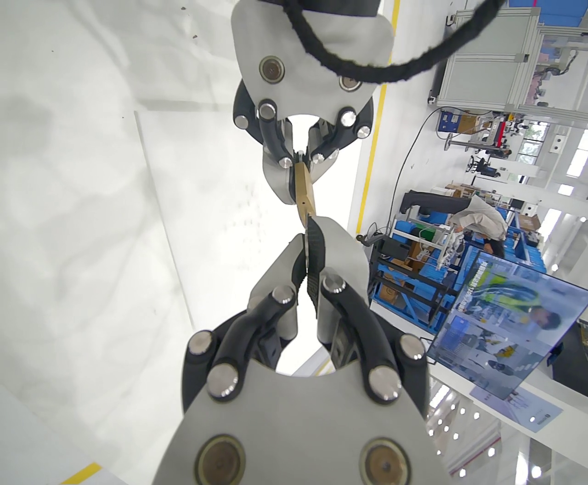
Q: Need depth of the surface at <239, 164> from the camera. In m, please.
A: 0.28 metres.
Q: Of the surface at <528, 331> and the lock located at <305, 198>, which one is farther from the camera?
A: The surface at <528, 331>.
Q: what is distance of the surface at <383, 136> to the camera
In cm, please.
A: 209 centimetres.
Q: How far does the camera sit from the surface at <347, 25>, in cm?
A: 9 centimetres.
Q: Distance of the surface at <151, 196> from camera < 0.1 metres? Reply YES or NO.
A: NO.
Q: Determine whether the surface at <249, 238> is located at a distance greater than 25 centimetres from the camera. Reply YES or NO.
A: YES.
